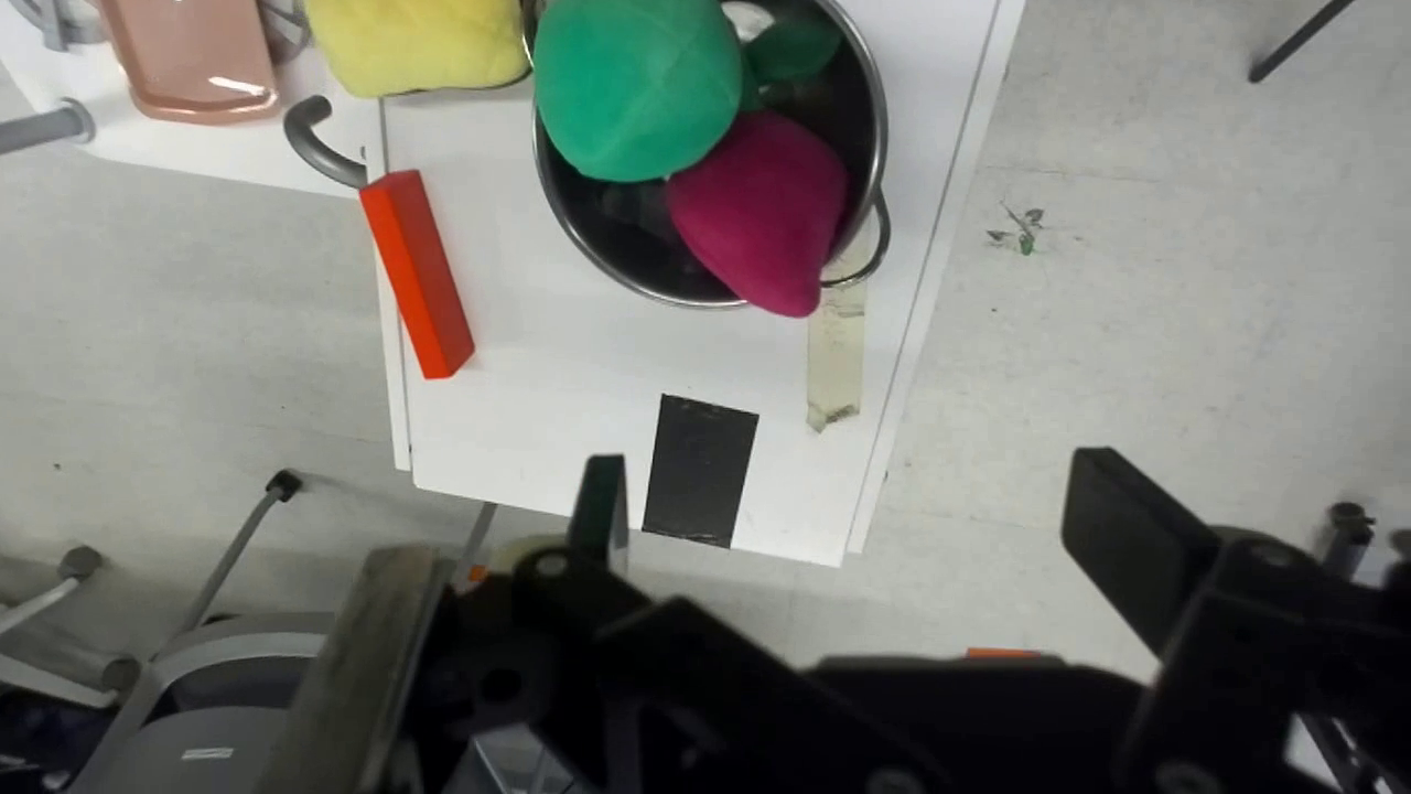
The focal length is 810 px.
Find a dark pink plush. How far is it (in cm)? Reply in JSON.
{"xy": [761, 205], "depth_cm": 26.2}
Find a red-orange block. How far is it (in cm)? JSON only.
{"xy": [420, 275], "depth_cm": 35.1}
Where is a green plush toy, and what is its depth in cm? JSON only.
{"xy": [639, 88], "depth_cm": 22.5}
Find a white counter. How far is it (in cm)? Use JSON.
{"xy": [541, 420], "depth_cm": 40.9}
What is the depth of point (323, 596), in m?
1.678
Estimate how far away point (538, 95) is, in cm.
24.3
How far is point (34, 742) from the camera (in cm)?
202.5
